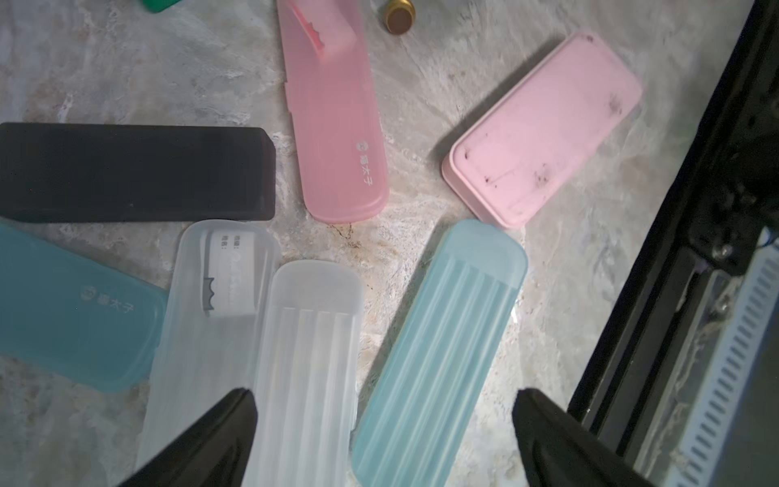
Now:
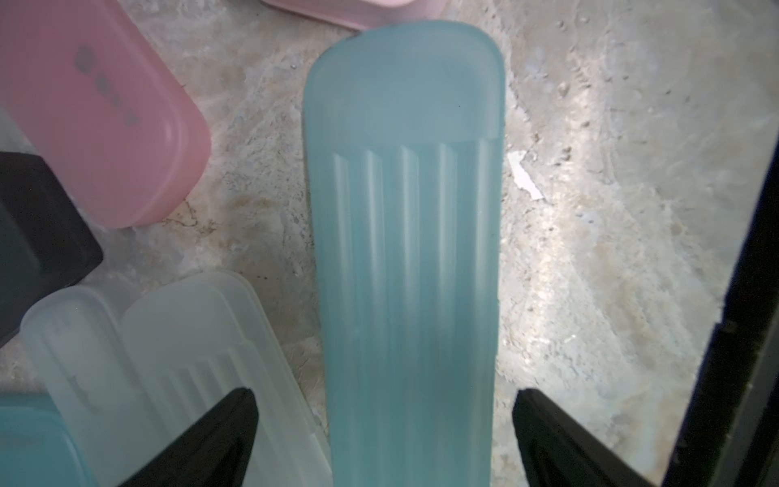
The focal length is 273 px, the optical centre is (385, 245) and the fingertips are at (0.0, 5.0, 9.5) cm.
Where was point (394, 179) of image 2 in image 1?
[473, 281]
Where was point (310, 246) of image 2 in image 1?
[408, 286]
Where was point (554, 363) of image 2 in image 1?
[496, 407]
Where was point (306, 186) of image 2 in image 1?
[421, 258]
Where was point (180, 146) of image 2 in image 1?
[375, 201]
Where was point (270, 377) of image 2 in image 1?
[351, 345]
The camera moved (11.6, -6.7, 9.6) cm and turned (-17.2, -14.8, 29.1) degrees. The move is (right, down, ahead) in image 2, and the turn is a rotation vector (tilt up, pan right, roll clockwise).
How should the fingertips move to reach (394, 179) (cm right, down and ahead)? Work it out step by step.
Match in image 1: (473, 281)
Lens distortion: small
With the camera's turn undone = (473, 281) rotated by (17.2, 14.8, -29.1) degrees = (547, 125)
Disparity in x = 547 - 394 = 153 px
Pixels from centre = 547 - 385 = 162 px
Depth = (focal length * move right - pixels from centre * move ahead) / disparity = (273 * 11.6 - 162 * 9.6) / 153 = (3166.8 - 1555.2) / 153 = 1611.6 / 153 = 10.5 cm
Right of the camera = (x - centre x) * depth / focal length = (394 - 385) * 10.5 / 273 = 0.3 cm
Down from the camera = (y - centre y) * depth / focal length = (179 - 245) * 10.5 / 273 = -2.5 cm
Offset = (right, down, depth) - fingertips = (0.3, -2.5, 10.5) - (0.0, 5.0, 9.5) = (0.3, -7.5, 1.0) cm
Would the fingertips close on that exact spot? no
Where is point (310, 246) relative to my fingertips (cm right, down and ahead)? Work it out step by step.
Match in image 1: (408, 286)
Lens distortion: small
With the camera's turn undone = (408, 286) rotated by (17.2, 14.8, -29.1) degrees = (477, 170)
Disparity in x = 477 - 310 = 167 px
Pixels from centre = 477 - 385 = 92 px
Depth = (focal length * move right - pixels from centre * move ahead) / disparity = (273 * 11.6 - 92 * 9.6) / 167 = (3166.8 - 883.2) / 167 = 2283.6 / 167 = 13.7 cm
Right of the camera = (x - centre x) * depth / focal length = (310 - 385) * 13.7 / 273 = -3.8 cm
Down from the camera = (y - centre y) * depth / focal length = (246 - 245) * 13.7 / 273 = 0.1 cm
Offset = (right, down, depth) - fingertips = (-3.8, 0.1, 13.7) - (0.0, 5.0, 9.5) = (-3.8, -4.9, 4.2) cm
Would the fingertips close on that exact spot? no
